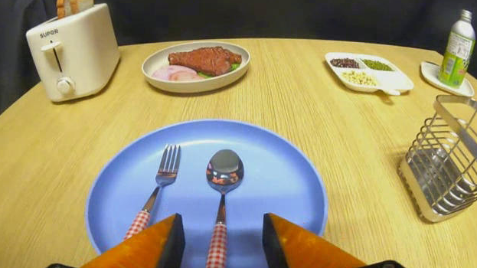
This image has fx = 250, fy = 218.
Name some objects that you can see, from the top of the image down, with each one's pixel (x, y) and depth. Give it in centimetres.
- white toaster: [75, 56]; 35.0 cm
- white divided plate: [158, 59]; 48.8 cm
- brown cooked meat: [213, 61]; 44.2 cm
- white divided plate: [429, 71]; 41.5 cm
- white divided plate: [396, 80]; 37.1 cm
- fork with checkered handle: [168, 169]; 24.3 cm

